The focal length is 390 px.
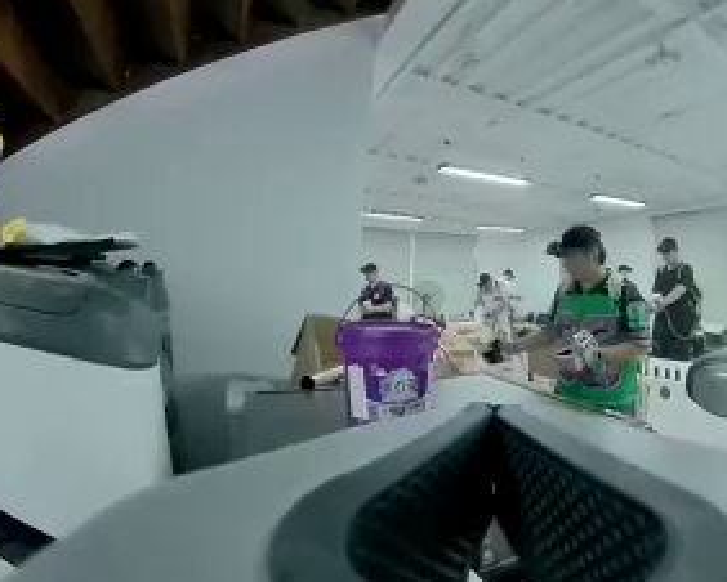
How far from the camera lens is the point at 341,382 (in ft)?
3.280

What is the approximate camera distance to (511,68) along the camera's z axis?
229.1 centimetres

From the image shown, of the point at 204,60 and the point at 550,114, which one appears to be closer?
the point at 204,60

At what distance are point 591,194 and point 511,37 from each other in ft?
10.461

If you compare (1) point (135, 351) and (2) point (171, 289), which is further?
(2) point (171, 289)

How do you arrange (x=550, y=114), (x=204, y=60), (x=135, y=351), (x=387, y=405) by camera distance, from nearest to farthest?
(x=135, y=351) < (x=387, y=405) < (x=204, y=60) < (x=550, y=114)

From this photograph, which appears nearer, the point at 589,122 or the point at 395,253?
the point at 589,122

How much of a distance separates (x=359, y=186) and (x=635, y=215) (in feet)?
16.259

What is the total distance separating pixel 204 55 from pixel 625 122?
3245mm

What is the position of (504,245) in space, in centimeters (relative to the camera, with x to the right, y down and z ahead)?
(190.7, -59.5, 508.9)

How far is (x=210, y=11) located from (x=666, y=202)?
5.554 m

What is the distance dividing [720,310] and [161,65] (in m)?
5.932

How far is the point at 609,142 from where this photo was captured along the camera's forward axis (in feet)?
10.143

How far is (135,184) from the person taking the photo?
1.545 metres

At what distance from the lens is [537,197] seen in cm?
468.9

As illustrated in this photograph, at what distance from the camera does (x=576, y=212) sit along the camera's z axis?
479.7 cm

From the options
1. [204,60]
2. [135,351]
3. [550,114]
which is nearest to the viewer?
[135,351]

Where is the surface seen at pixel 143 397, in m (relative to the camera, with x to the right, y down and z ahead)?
(-0.302, 0.149, 0.537)

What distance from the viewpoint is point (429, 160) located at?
4.271 metres

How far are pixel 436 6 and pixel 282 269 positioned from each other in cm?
141.6

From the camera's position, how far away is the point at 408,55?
6.432 ft

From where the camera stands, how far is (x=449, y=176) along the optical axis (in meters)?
4.368

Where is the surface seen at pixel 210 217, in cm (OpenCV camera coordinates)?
(-65.6, -29.1, 166.9)
